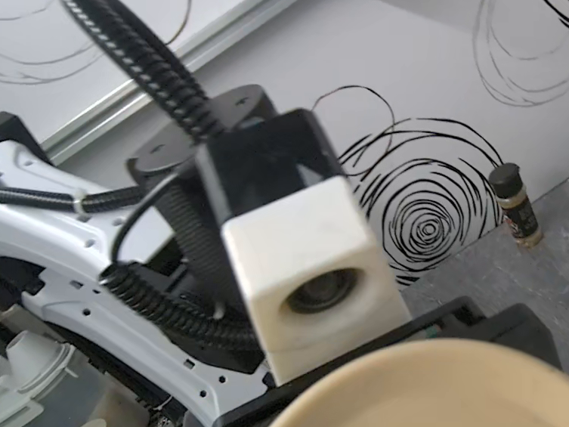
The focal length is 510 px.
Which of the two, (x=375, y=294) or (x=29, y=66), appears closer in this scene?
(x=375, y=294)

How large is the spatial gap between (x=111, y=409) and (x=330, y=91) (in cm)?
56.6

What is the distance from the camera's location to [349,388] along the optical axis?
82 mm

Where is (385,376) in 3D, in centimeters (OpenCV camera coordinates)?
(1.7, 2.5, 8.1)

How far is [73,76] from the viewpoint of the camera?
2.319 ft

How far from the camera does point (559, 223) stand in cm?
61.2

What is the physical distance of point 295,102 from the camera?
714 millimetres

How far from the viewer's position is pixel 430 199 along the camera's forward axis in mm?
759

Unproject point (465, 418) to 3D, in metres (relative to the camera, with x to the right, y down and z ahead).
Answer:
(0.029, 0.031, 0.075)

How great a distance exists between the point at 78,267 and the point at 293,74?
0.40 metres

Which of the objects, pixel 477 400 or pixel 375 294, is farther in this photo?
pixel 375 294

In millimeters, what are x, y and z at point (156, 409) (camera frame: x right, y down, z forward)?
(-194, 303, 910)

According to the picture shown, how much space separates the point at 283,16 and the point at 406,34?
0.15 metres

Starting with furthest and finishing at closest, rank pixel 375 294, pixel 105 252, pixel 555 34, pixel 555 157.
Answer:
1. pixel 555 157
2. pixel 555 34
3. pixel 105 252
4. pixel 375 294

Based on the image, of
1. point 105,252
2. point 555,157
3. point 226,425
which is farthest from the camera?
point 555,157

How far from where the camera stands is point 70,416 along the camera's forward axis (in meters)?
0.86

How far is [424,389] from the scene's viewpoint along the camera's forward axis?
79 mm

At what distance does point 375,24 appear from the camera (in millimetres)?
677

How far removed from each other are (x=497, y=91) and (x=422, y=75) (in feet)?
0.37

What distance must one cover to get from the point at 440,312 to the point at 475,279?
0.51m

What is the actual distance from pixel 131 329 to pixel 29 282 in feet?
0.24

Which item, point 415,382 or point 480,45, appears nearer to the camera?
point 415,382

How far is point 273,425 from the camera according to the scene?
84 mm
